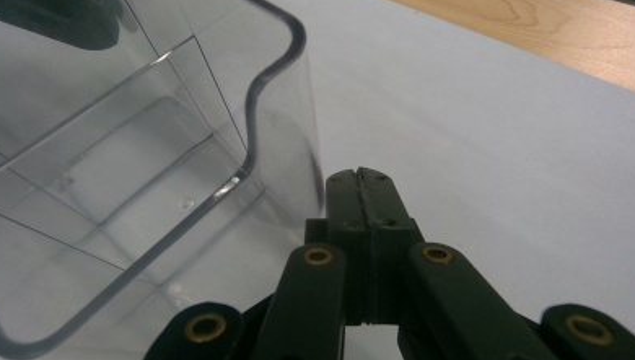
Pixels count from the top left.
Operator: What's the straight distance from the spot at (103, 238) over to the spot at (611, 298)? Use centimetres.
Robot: 19.1
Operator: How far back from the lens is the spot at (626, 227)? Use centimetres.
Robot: 13.5
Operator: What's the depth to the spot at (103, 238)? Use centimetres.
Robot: 14.2
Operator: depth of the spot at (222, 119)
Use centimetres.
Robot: 17.5
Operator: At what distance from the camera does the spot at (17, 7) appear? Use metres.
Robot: 0.133
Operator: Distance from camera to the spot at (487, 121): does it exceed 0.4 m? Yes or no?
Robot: No
